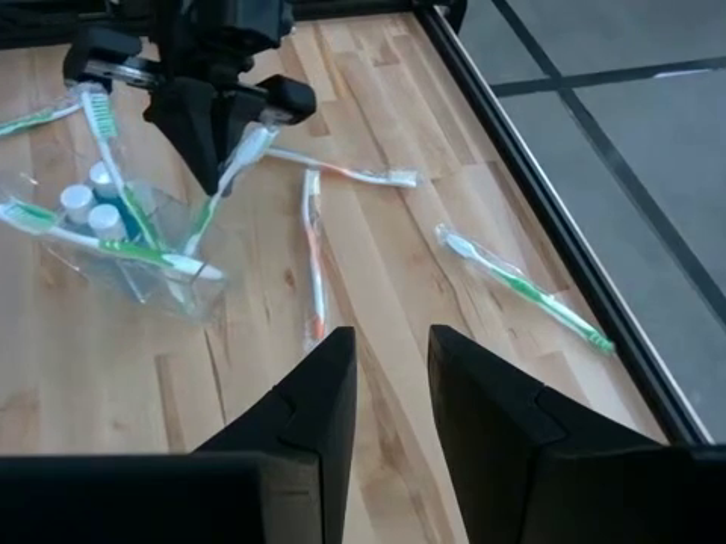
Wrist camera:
Along the camera's viewing axis, pixel (711, 197) is 181.2 cm out.
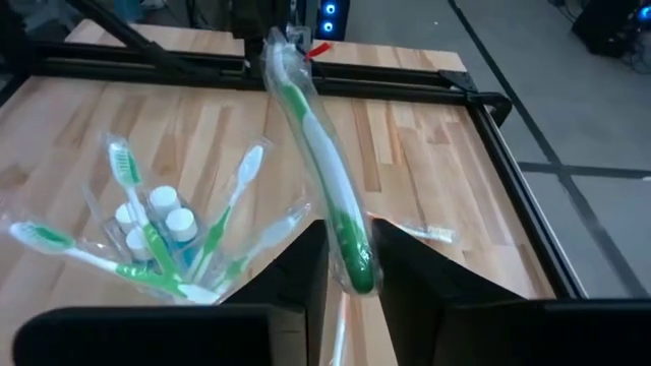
Along the camera's viewing axis, pixel (241, 183) is 26.0 cm out.
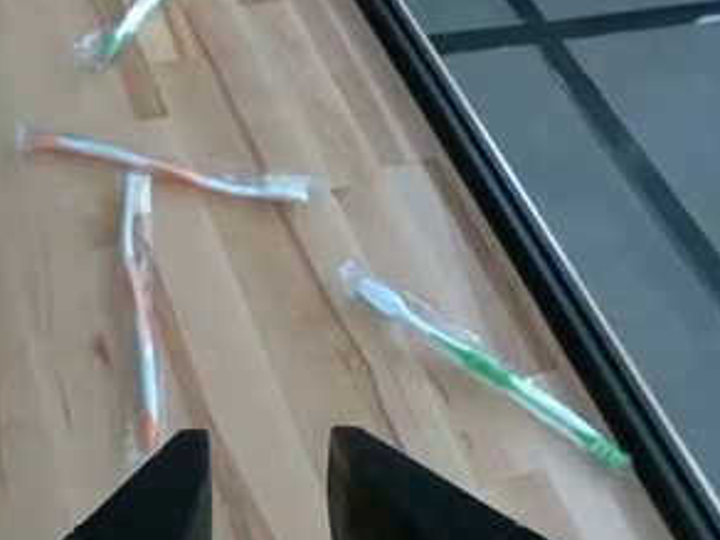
Along the camera's viewing axis, pixel (267, 240) is 51.5 cm out.
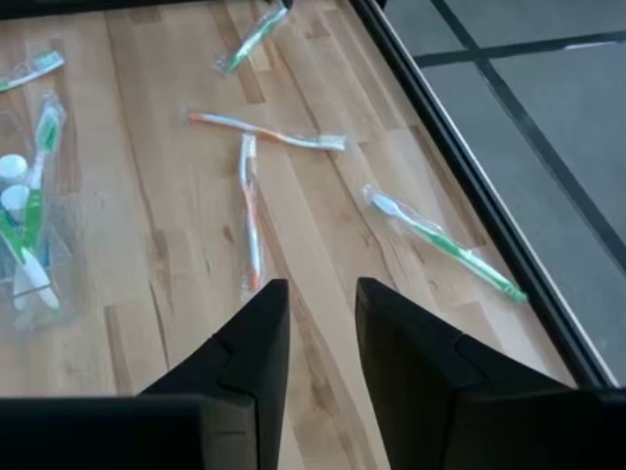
Along the camera's viewing axis, pixel (615, 279) is 157.3 cm out.
